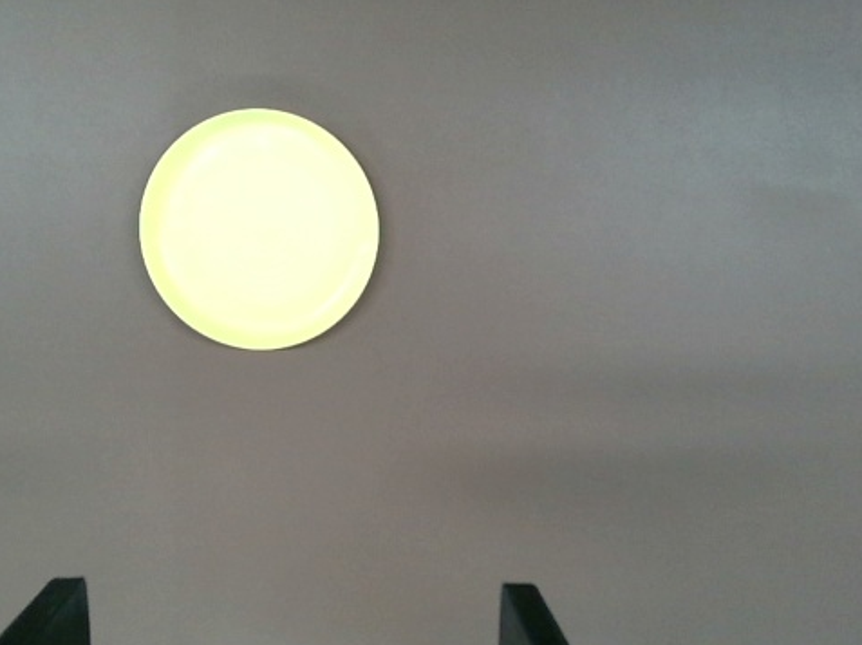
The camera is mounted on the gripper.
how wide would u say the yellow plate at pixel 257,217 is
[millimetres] Close to 185 millimetres.
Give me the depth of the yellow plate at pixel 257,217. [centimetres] Estimated at 55.4 centimetres.
